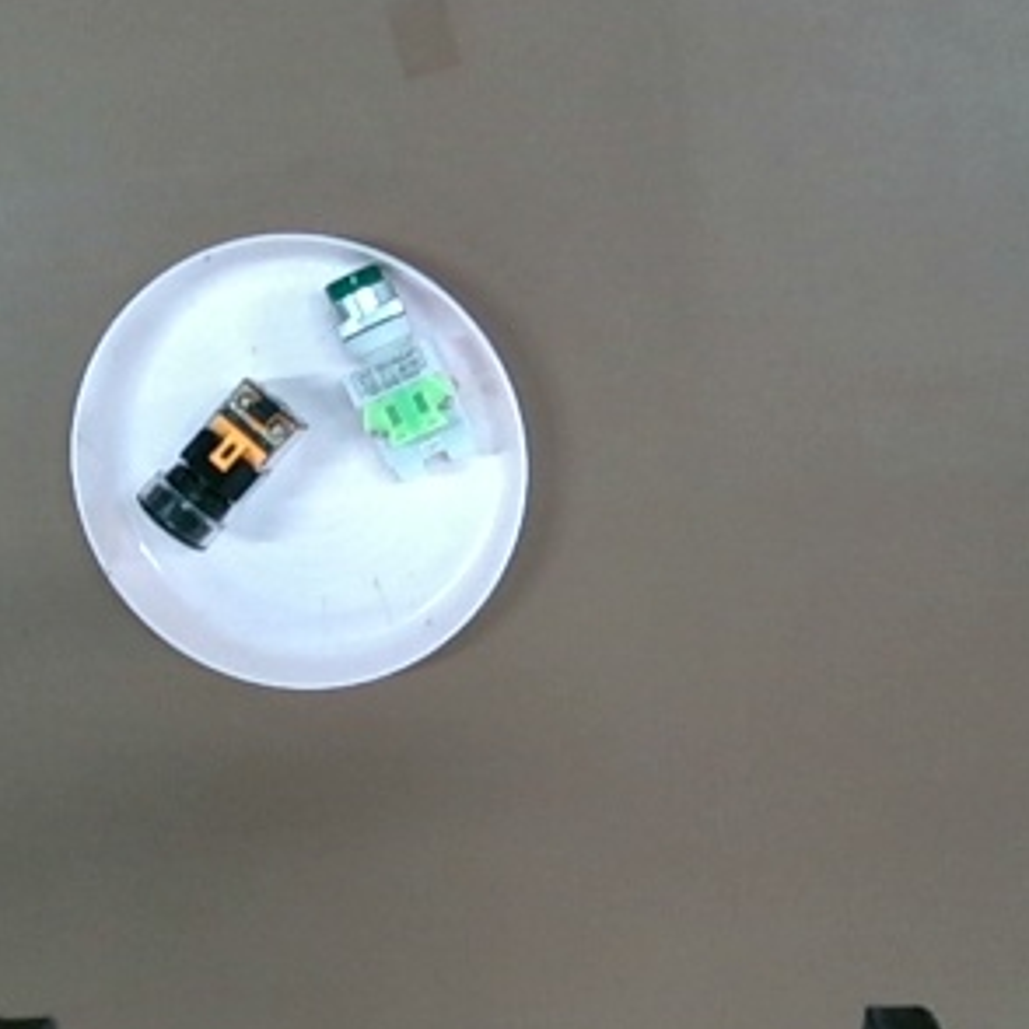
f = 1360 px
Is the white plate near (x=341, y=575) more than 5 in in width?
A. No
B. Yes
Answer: B. Yes
